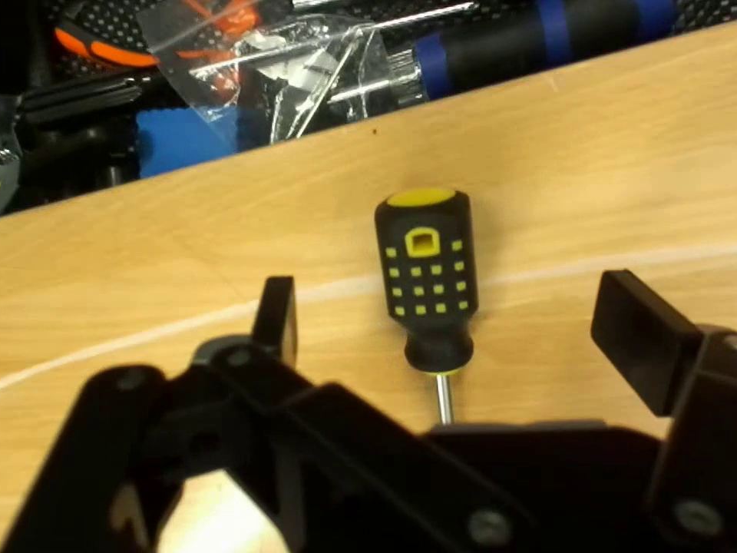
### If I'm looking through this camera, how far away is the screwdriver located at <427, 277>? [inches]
7.3 in

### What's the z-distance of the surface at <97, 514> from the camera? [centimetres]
7.4 cm

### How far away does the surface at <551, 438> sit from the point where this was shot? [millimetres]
92 mm

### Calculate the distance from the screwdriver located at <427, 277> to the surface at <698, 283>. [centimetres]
9.7 cm

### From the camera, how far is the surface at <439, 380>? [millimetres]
214 mm

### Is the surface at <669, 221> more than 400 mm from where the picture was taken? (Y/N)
N

